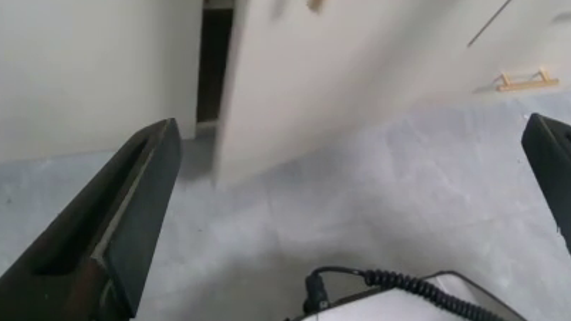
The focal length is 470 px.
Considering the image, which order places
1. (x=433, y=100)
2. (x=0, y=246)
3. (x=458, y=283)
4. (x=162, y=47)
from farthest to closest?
(x=433, y=100)
(x=0, y=246)
(x=458, y=283)
(x=162, y=47)

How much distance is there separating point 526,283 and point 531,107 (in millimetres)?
427

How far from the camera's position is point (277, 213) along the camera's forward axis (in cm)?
83.9

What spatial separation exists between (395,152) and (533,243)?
34.0cm

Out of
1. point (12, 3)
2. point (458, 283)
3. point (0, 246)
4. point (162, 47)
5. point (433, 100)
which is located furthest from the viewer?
point (433, 100)

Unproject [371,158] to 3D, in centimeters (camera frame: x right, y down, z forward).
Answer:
(17.3, -0.4, 92.1)

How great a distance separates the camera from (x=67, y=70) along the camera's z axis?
0.516m

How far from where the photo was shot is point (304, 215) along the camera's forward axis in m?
0.848

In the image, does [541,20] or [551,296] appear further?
[551,296]

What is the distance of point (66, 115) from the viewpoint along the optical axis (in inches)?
23.48

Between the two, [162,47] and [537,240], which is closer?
[162,47]

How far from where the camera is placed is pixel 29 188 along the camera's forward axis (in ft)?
2.500

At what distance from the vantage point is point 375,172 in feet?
2.992

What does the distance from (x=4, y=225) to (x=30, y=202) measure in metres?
0.047

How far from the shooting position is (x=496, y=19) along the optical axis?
610 mm

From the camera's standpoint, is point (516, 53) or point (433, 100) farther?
point (433, 100)

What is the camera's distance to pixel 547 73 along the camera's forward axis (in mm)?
843

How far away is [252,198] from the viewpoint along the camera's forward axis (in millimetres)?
840

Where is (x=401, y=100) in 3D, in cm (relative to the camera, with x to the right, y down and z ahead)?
(19.9, -10.3, 78.5)

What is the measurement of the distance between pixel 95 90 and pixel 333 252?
475 millimetres

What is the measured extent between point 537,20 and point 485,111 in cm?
40.0

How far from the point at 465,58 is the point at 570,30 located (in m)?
0.177

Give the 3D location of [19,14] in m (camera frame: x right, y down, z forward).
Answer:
(-0.234, -0.129, 0.424)
